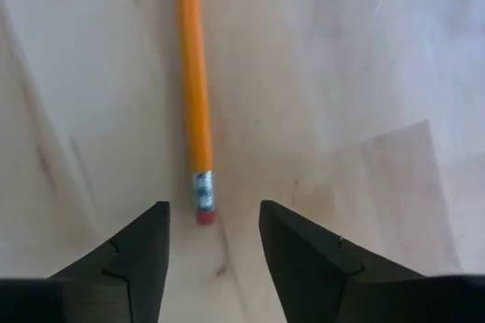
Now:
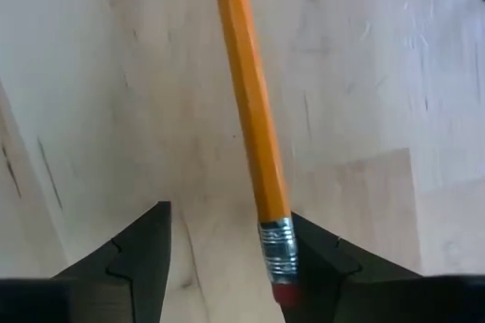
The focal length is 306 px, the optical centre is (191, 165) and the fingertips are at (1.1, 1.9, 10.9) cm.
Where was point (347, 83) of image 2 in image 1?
[361, 63]
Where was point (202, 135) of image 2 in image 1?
[227, 123]
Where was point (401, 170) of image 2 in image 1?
[422, 145]
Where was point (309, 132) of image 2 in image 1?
[328, 113]
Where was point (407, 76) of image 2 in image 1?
[420, 52]
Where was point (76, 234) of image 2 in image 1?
[110, 230]
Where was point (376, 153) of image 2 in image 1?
[396, 129]
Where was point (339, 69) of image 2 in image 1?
[353, 49]
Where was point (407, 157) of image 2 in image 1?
[427, 131]
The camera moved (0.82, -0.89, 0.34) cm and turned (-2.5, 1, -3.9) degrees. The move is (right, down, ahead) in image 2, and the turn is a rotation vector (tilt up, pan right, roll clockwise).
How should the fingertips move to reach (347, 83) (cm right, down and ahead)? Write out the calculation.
Same point in image 1: (361, 63)
Lens distortion: small
With the camera's turn undone = (361, 63) rotated by (2.5, -1, 3.9) degrees = (364, 61)
Disparity in y = 61 - 83 = -22 px
Pixels from centre = 61 - 165 = -104 px
Depth = (focal length · move down - pixels from centre · move ahead) / disparity = (306 · (-0.89) - (-104) · 0.34) / (-22) = (-272.34 - (-35.36)) / (-22) = -236.98 / (-22) = 10.8 cm
Right of the camera = (x - centre x) · depth / focal length = (347 - 191) · 10.8 / 306 = 5.5 cm
Down from the camera = (y - centre y) · depth / focal length = (83 - 165) · 10.8 / 306 = -2.9 cm
Offset = (right, down, depth) - fingertips = (5.5, -2.9, 10.8) - (1.1, 1.9, 10.9) = (4.4, -4.8, -0.1) cm
Between the fingers? no
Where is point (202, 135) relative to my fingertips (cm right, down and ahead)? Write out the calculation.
Same point in image 1: (227, 123)
Lens distortion: small
With the camera's turn undone = (227, 123) rotated by (2.5, -1, 3.9) degrees = (225, 112)
Disparity in x = 225 - 202 = 23 px
Pixels from centre = 225 - 191 = 34 px
Depth = (focal length · move right - pixels from centre · move ahead) / disparity = (306 · 0.82 - 34 · 0.34) / 23 = (250.92 - 11.56) / 23 = 239.36 / 23 = 10.4 cm
Right of the camera = (x - centre x) · depth / focal length = (202 - 191) · 10.4 / 306 = 0.4 cm
Down from the camera = (y - centre y) · depth / focal length = (135 - 165) · 10.4 / 306 = -1.0 cm
Offset = (right, down, depth) - fingertips = (0.4, -1.0, 10.4) - (1.1, 1.9, 10.9) = (-0.7, -2.9, -0.5) cm
Between the fingers? no
